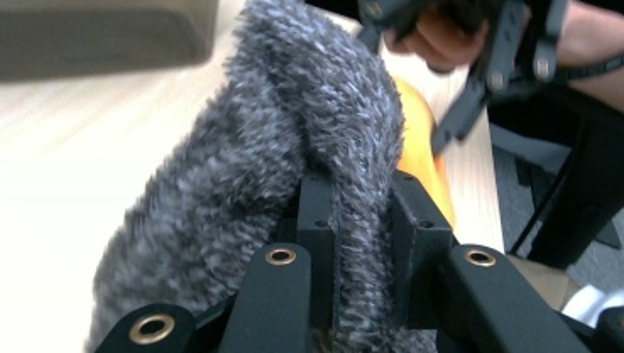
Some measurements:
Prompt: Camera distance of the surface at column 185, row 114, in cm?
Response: 29.7 cm.

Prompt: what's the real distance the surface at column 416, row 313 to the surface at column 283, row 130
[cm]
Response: 5.0 cm.

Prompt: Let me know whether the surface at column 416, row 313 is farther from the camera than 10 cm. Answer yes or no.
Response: No.

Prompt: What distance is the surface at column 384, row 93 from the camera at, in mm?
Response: 87 mm.

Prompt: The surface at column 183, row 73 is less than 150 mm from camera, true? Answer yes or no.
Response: No.

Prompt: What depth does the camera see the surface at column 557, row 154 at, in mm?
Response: 1368 mm.

